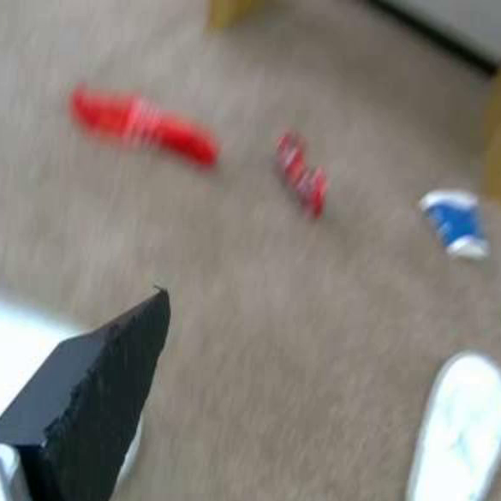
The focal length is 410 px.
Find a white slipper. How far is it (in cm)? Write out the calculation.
Position in the image: (469, 409)
Edge pixels: (416, 449), (496, 469)
Size in pixels = √((496 - 416)² + (469 - 449)²) = 82 px
Real size ≈ 10.2 cm
Distance from the camera = focal length × real size / size in pixels = 410 × 10.2 / 82 = 51.0 cm
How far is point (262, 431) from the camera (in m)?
0.452
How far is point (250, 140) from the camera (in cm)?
74.3
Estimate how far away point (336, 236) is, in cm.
66.9
